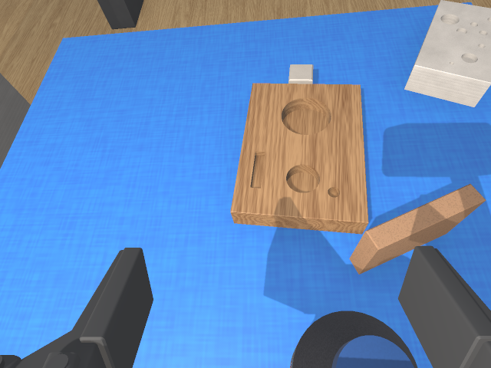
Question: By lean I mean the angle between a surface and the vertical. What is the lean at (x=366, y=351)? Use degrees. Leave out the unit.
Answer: 90

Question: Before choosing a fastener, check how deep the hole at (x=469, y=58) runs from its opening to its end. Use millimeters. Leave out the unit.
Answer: 6

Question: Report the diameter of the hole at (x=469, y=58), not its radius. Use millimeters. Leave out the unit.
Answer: 16

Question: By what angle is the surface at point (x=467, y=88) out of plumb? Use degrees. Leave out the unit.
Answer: 0

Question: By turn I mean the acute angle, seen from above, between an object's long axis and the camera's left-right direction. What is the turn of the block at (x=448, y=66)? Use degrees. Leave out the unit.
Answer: 62

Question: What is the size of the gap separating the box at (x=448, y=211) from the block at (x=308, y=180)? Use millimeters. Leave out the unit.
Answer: 15

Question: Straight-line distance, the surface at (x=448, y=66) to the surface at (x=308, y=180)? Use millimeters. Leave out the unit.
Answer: 194

